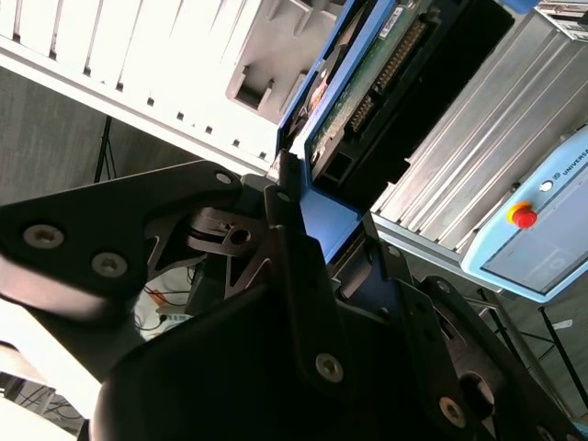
Of the spot at (557, 215) and the spot at (557, 418), the camera is farther from the spot at (557, 215).
The spot at (275, 114) has a depth from the camera of 46.6 centimetres.
The distance between the camera and the spot at (95, 103) comes out to 46.0 centimetres.
The z-distance from the camera to the spot at (50, 209) is 7.2 centimetres.
